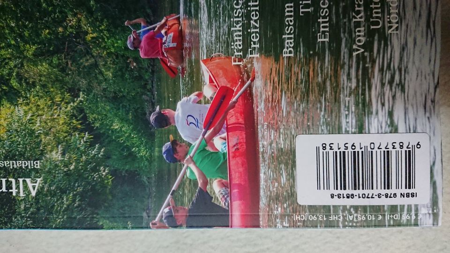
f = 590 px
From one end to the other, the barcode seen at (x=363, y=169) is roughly 5.0 cm.
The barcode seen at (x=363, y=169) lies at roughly 22.1 cm from the camera.
